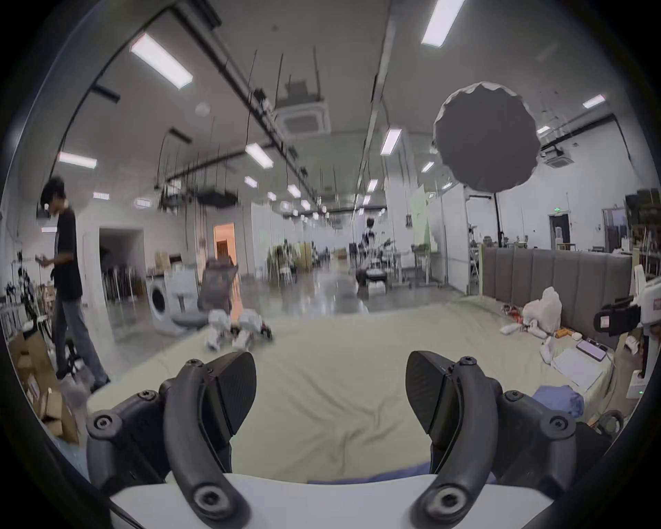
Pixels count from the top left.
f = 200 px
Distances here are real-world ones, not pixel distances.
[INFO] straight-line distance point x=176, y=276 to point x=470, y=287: 4.18 metres.
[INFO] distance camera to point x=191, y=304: 1.79 metres.
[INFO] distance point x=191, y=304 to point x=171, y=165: 7.35 metres.
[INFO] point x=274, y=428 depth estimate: 0.37 metres.
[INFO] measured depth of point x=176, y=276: 2.01 metres.
